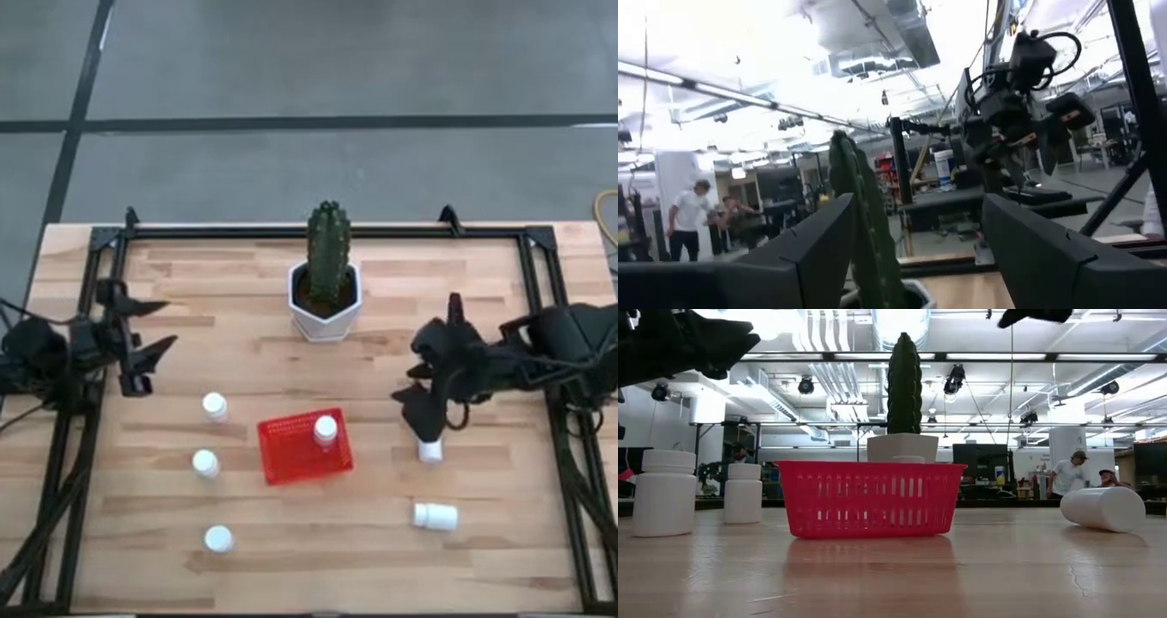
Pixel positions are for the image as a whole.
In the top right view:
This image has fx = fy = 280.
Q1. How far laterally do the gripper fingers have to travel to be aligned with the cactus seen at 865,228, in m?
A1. 0.047 m left

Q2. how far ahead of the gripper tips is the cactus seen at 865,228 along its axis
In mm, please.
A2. 194 mm

